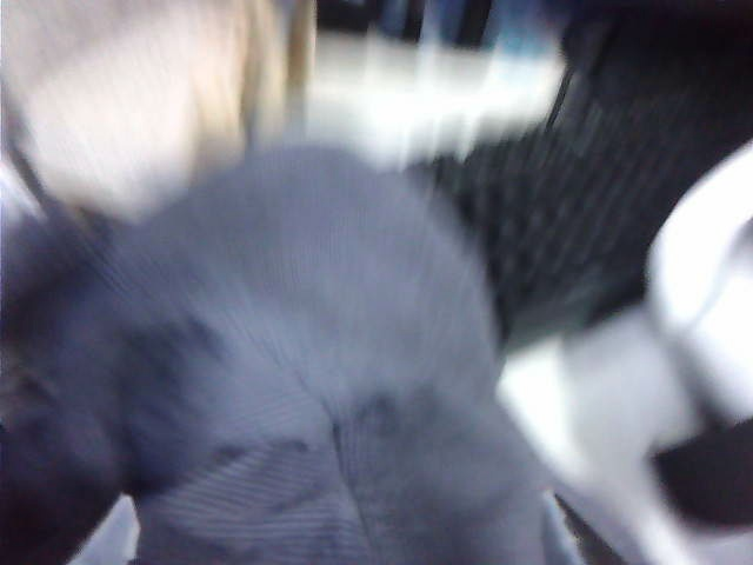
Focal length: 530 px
(1) What lateral offset separates the ribbed gray clothes seen at (x=318, y=389) from the gripper's fingertips? Report lengths in m.
Solution: left: 0.009 m
(2) How far is it, along the gripper's heading, from the fingertips to the ribbed gray clothes seen at (x=318, y=389)?
A: 0.073 m B: 0.024 m C: 0.042 m
Solution: C
